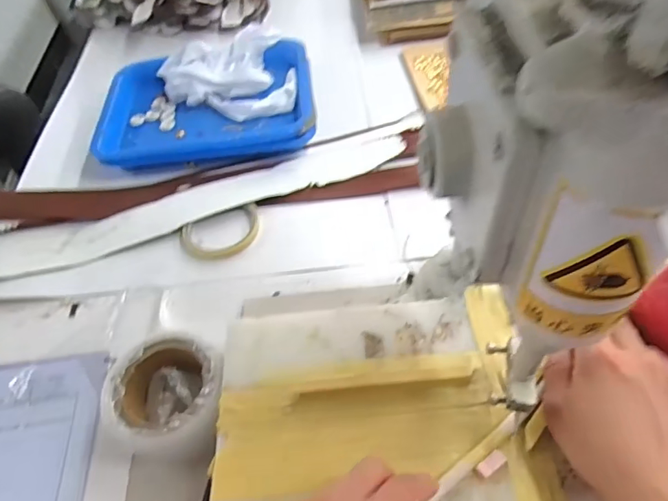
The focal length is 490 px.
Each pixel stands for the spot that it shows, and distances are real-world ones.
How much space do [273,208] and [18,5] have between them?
1750mm

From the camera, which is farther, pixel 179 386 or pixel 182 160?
pixel 182 160

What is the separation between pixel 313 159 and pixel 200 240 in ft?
0.564

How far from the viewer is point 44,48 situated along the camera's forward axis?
1.832 meters

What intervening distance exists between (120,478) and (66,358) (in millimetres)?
139

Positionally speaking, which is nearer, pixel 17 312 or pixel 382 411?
pixel 382 411

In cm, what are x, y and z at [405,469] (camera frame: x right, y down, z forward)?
(4.9, 15.0, 33.6)

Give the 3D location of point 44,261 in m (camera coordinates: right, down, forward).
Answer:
(-0.326, 0.013, 0.550)

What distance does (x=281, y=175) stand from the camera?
603 millimetres

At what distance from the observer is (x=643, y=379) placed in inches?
11.55

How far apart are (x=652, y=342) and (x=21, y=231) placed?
0.631 m

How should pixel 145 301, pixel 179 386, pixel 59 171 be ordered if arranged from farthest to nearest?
pixel 59 171, pixel 145 301, pixel 179 386

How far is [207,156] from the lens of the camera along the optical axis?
628 mm

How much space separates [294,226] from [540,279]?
36.9cm

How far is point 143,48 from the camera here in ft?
2.682

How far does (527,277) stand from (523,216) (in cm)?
3.6

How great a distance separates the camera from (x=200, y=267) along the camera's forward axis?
529 millimetres

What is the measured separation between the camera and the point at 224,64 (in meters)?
0.699

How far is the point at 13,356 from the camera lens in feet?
1.578

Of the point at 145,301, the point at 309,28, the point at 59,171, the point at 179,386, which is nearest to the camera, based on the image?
the point at 179,386

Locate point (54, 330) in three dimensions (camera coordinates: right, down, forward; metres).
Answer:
(-0.283, 0.081, 0.496)

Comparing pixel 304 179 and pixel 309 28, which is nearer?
pixel 304 179

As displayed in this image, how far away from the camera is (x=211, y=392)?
1.301 ft
